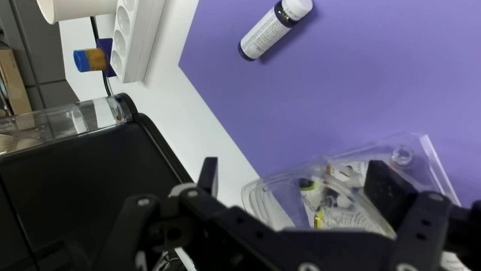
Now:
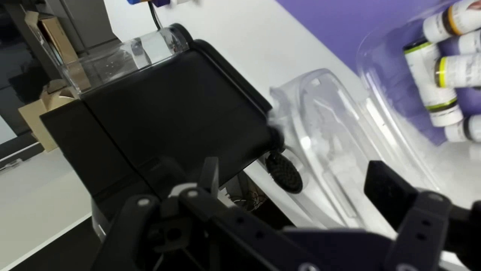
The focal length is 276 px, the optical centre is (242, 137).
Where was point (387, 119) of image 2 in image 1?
hidden
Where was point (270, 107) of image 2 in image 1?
hidden
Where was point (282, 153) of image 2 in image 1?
hidden
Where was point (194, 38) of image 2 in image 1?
[138, 111]
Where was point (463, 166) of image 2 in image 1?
out of view
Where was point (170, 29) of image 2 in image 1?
[116, 99]
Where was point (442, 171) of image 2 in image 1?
out of view
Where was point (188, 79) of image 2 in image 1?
[122, 152]
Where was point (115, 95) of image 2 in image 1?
[36, 162]
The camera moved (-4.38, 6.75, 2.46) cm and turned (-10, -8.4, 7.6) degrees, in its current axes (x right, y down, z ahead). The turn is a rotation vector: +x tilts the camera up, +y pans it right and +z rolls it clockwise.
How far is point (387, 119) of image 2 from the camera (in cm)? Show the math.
In image 1: hidden, so can't triangulate
Estimated depth ~ 31.5 cm
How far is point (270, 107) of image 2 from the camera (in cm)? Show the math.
In image 1: hidden, so can't triangulate
Estimated depth ~ 47.4 cm
